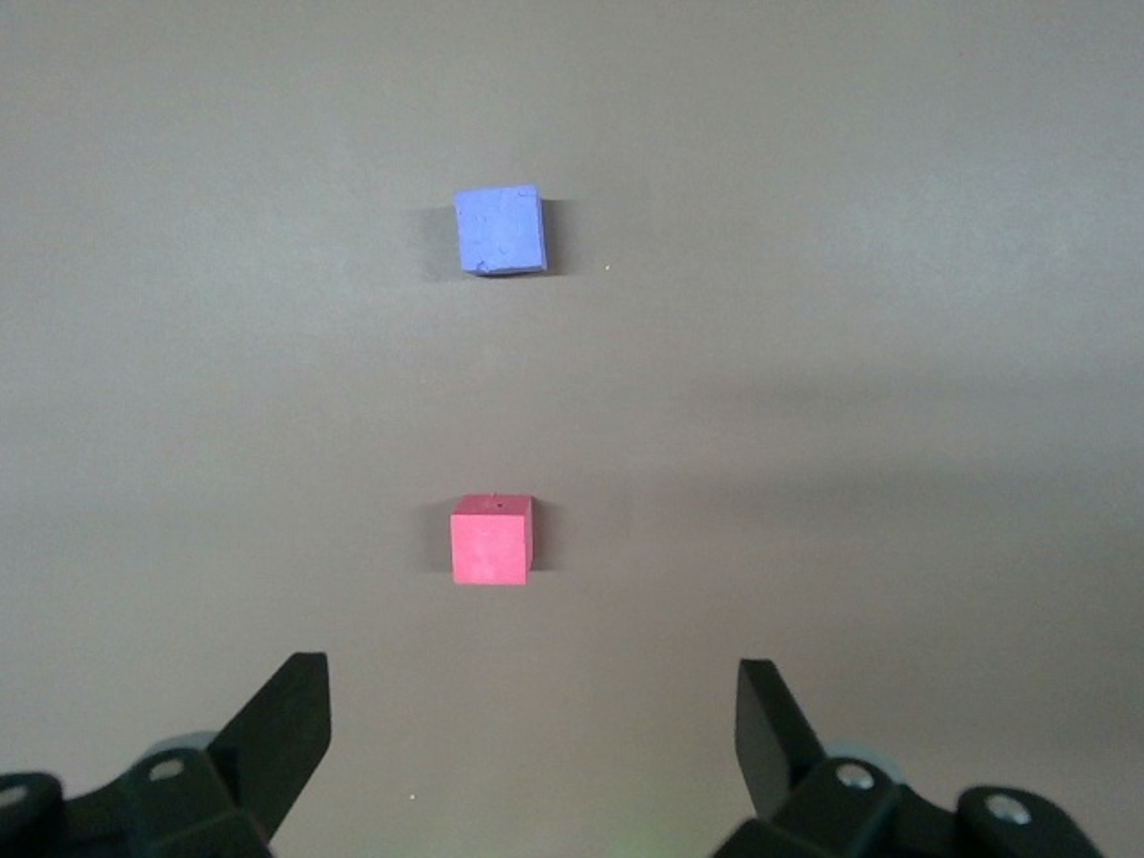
Find the true width of the purple cube seen at (497, 231). Use cm. -> 6.4 cm
Before I pick it up, is the pinkish-red cube seen at (492, 542) wider than 3 cm? (yes/no) -> Yes
Depth of the purple cube seen at (497, 231) from the viewer in cm? -> 51.6 cm
The pinkish-red cube seen at (492, 542) is how far from the purple cube seen at (497, 231) in cm? -> 24.2 cm
